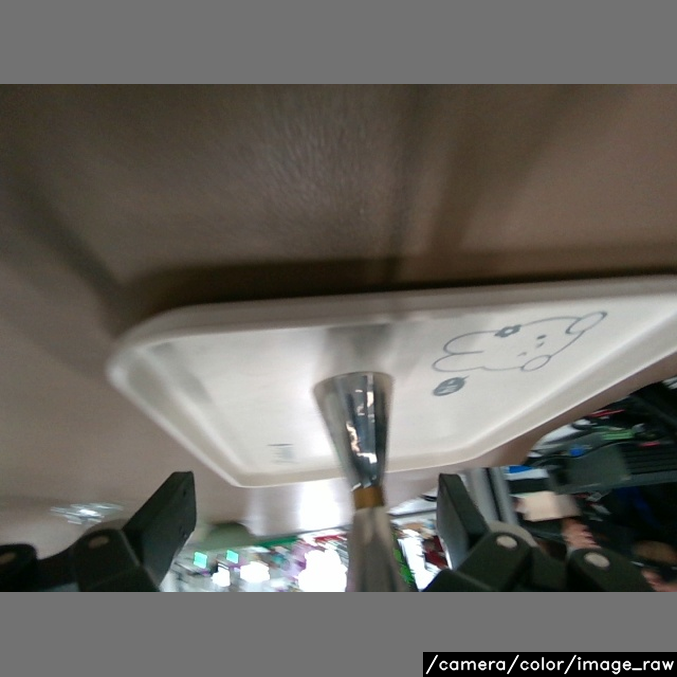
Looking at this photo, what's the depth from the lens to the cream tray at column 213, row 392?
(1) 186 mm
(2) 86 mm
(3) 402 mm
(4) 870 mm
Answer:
1
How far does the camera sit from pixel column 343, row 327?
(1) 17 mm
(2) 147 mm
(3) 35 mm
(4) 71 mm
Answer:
2
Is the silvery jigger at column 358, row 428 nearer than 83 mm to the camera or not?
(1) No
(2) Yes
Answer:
1
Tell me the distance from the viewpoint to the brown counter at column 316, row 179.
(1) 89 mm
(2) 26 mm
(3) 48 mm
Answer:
1
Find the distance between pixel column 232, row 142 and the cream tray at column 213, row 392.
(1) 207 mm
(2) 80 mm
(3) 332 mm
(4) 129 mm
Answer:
4
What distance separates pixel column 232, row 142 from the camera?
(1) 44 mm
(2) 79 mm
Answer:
2
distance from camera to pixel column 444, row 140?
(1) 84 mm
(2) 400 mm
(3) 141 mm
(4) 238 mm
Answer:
1
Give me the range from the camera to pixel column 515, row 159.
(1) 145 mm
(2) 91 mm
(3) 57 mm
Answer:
2
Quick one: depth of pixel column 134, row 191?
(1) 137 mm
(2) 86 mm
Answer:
2
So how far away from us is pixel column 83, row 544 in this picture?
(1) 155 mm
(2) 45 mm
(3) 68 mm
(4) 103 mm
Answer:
4
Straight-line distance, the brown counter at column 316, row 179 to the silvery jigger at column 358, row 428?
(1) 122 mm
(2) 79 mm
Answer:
1
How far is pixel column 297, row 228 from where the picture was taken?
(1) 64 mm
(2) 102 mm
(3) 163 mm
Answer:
2
